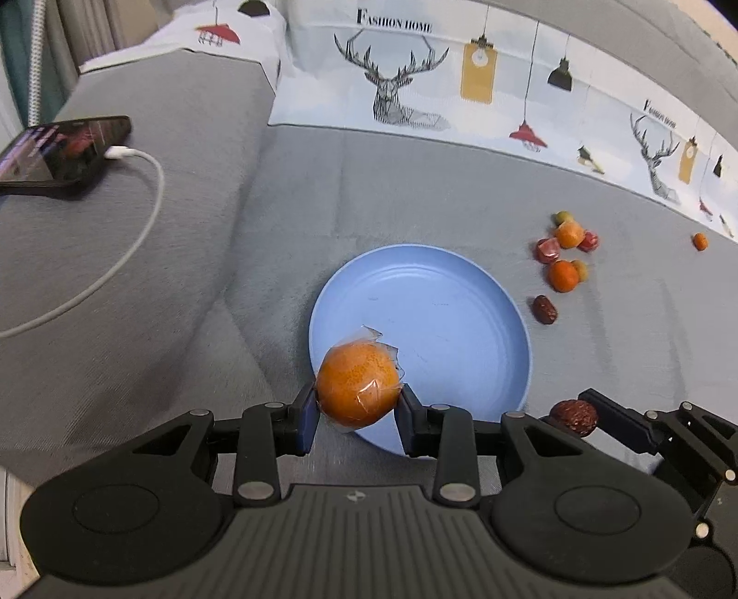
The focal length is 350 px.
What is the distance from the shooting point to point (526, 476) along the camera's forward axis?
0.201 feet

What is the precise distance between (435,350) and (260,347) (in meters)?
0.155

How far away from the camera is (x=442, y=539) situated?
0.156 feet

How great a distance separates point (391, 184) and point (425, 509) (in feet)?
1.321

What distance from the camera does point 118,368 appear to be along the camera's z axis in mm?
153

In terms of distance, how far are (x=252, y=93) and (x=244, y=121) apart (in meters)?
0.056

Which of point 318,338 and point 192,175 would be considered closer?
point 192,175

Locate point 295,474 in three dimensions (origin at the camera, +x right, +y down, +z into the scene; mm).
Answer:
(-48, 122, 230)

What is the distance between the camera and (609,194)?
468 millimetres

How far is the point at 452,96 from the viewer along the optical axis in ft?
1.627

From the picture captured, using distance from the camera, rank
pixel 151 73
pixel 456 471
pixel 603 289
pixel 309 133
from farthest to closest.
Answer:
pixel 309 133, pixel 603 289, pixel 151 73, pixel 456 471

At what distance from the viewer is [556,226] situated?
41.0cm

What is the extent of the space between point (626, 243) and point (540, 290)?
0.767 ft

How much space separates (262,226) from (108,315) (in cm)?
22.3

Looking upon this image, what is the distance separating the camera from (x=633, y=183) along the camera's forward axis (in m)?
0.503

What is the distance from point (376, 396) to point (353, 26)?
0.576m

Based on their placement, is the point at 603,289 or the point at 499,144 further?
the point at 499,144

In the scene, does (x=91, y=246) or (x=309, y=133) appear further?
(x=309, y=133)

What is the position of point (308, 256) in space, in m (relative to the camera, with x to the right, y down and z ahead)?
(-0.052, -0.053, 0.343)

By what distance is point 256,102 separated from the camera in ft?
1.046

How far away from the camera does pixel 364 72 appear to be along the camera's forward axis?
481 mm

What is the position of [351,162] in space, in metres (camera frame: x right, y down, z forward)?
(-0.012, -0.190, 0.419)

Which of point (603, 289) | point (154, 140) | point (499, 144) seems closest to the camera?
point (154, 140)
